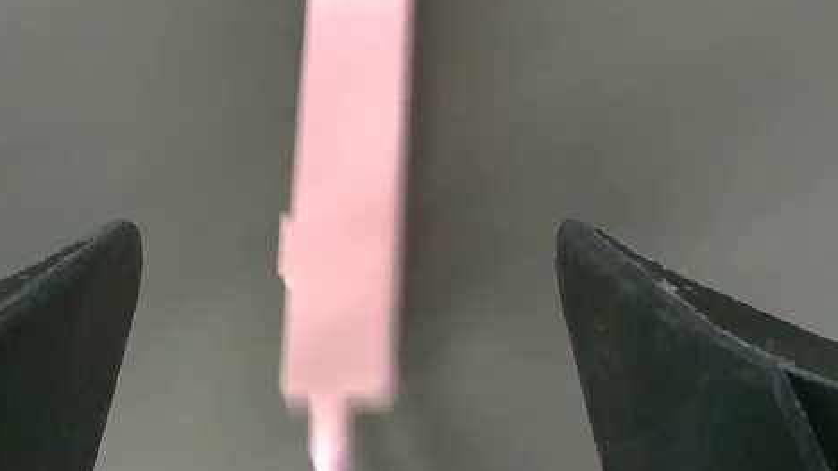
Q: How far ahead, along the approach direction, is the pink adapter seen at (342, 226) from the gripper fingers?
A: 0.9 cm more.
